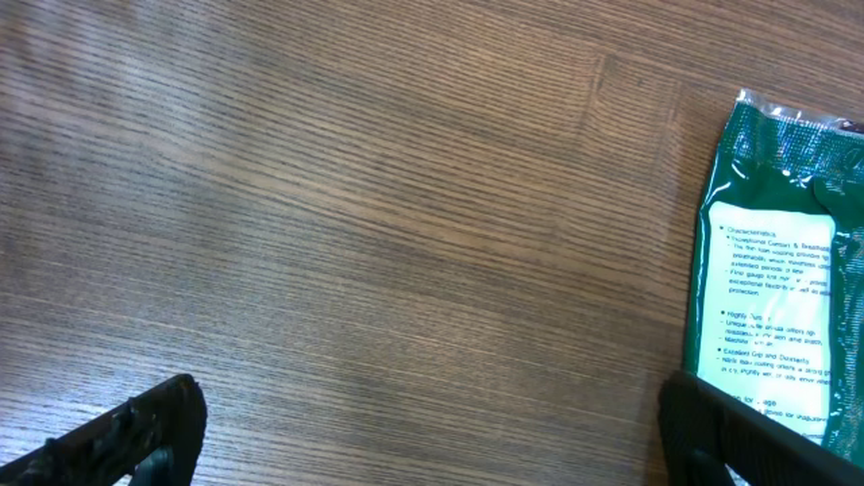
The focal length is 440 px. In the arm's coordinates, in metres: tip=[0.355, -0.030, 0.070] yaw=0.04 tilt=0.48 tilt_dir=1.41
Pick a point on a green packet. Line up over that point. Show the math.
Green packet: pixel (772, 343)
Where the gripper would land: (409, 330)
Error right in the image: about 0.147 m
Error up in the image: about -0.004 m
Image right, in the arm's axes = (cos(yaw), sin(yaw)) = (cos(0.04), sin(0.04)) = (0.999, 0.040)
Image up, in the arm's axes = (-sin(yaw), cos(yaw)) = (-0.040, 0.999)
Move = error right * image right + error up * image up = 0.147 * (0.999, 0.040) + (-0.004) * (-0.040, 0.999) = (0.147, 0.002) m
Target = tip + move = (0.355, -0.030) + (0.147, 0.002) = (0.502, -0.028) m
Length of the move = sqrt(0.147^2 + 0.002^2) = 0.147 m
Lined up to begin with (within 0.02 m)? 0.147 >= 0.02, so no
